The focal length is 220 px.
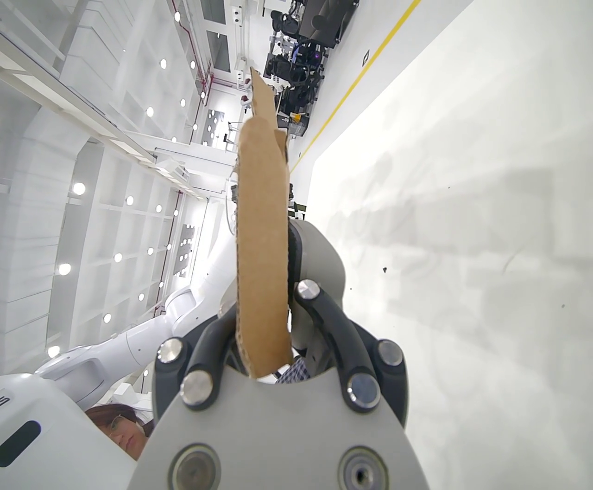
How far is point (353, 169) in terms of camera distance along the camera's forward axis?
1.544 ft

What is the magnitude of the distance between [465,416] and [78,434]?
487 millimetres

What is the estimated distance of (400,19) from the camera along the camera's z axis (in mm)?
1382

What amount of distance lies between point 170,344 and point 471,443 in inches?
9.62

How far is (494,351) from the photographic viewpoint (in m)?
0.156

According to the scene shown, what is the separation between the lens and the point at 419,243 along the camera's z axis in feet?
0.850

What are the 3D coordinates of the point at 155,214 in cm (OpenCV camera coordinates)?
(-360.5, -41.9, 566.6)

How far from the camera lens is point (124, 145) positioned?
3940 mm

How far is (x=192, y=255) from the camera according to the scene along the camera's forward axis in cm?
622.3

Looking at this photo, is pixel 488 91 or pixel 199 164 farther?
pixel 199 164

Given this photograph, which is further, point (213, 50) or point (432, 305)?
point (213, 50)

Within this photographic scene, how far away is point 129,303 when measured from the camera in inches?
198.46

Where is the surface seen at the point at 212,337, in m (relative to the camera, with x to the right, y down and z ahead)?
(-0.026, 0.035, 0.070)

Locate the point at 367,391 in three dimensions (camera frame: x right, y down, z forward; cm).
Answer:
(1.9, 4.2, 5.4)

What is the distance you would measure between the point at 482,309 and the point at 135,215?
6146 mm

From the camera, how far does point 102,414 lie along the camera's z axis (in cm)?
58.1

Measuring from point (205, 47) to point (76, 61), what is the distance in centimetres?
350.0

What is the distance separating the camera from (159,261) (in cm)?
599.8

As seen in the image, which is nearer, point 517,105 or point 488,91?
point 517,105

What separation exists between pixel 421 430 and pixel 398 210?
0.255 meters

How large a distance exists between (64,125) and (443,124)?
5.200 m

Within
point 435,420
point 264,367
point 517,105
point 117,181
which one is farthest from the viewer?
point 117,181

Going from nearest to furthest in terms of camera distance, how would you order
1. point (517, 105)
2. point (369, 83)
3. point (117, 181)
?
point (517, 105) → point (369, 83) → point (117, 181)
